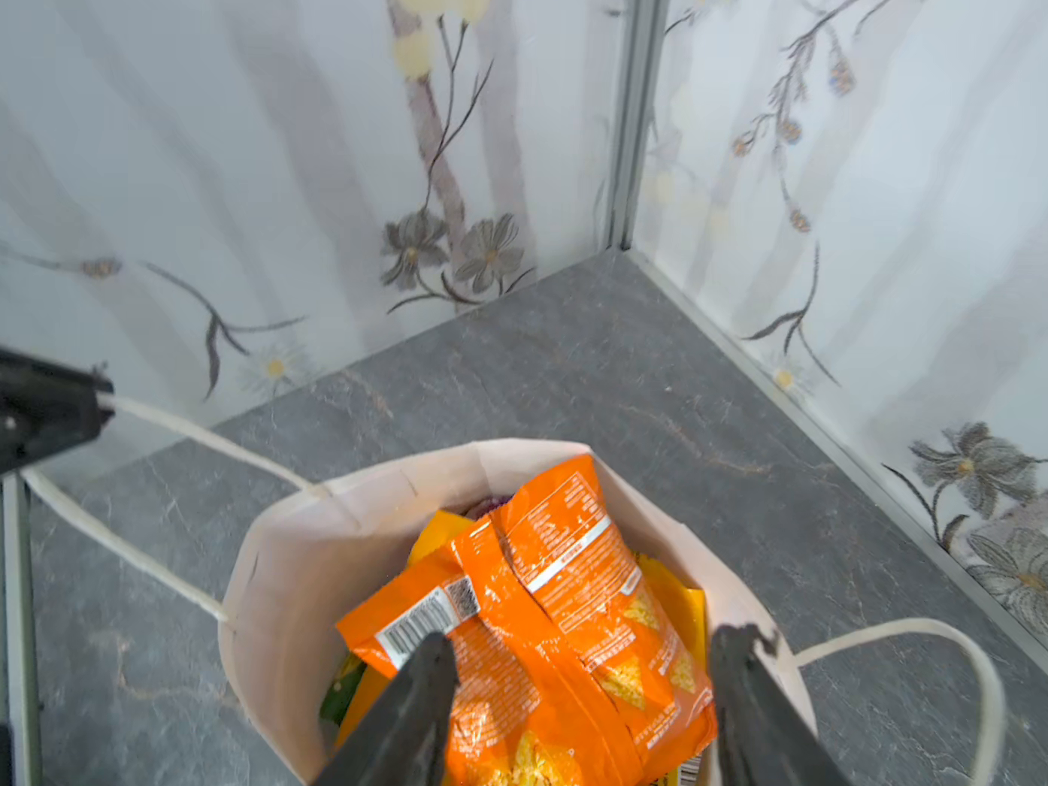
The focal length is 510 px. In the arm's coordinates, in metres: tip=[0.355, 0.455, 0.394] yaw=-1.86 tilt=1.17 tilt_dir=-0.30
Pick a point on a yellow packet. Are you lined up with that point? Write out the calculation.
Yellow packet: at (673, 593)
Where the gripper would land if lowered straight down: (559, 756)
Offset right in the picture ≈ 0.054 m
Offset up in the picture ≈ 0.063 m
Picture right, in the arm's axes = (cos(yaw), sin(yaw)) = (cos(-1.86), sin(-1.86)) = (-0.285, -0.958)
Picture up, in the arm's axes = (-sin(yaw), cos(yaw)) = (0.958, -0.285)
Move = offset right · picture right + offset up · picture up = 0.054 · (-0.285, -0.958) + 0.063 · (0.958, -0.285) = (0.045, -0.070) m
Goal = tip + move = (0.355, 0.455) + (0.045, -0.070) = (0.400, 0.385) m
Distance to move = √(0.045² + (-0.070)²) = 0.083 m
Lined up (within 0.02 m)? 0.083 ≥ 0.02, so no
